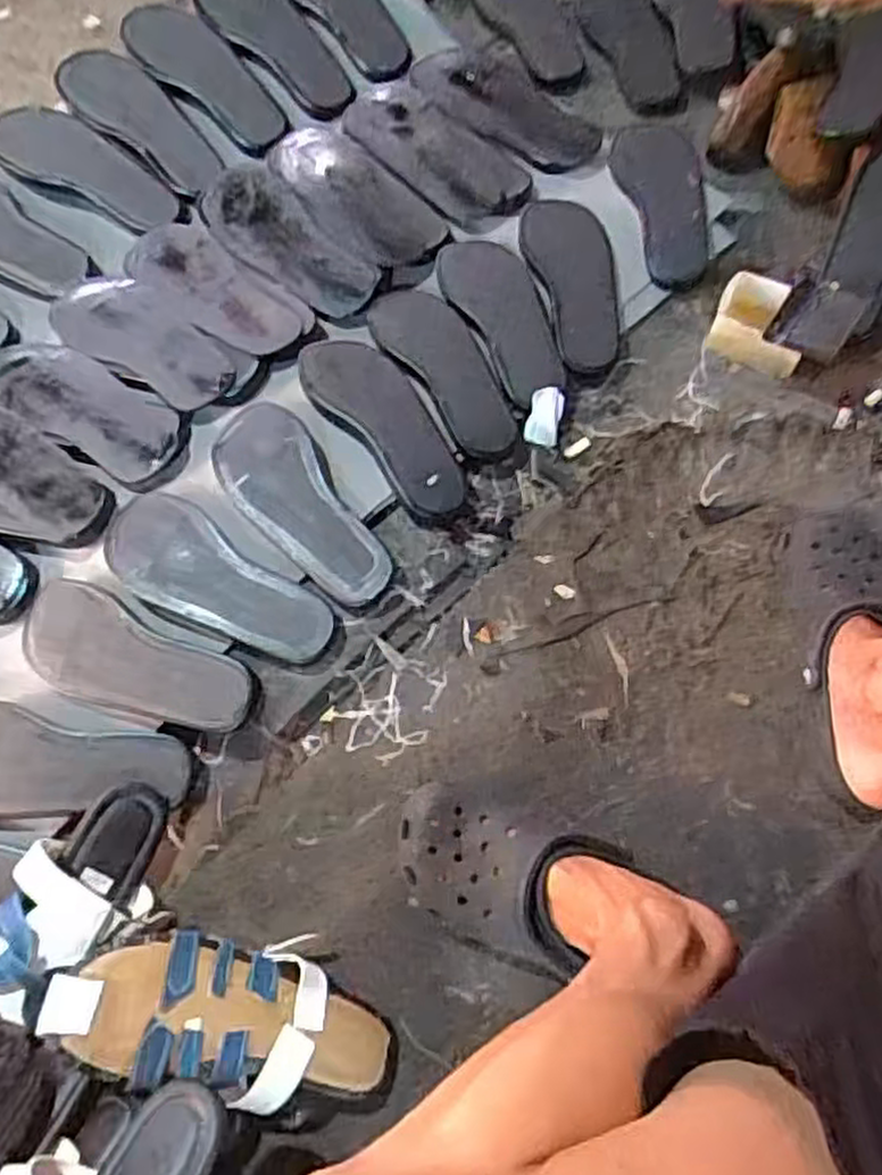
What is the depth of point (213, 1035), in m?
0.547
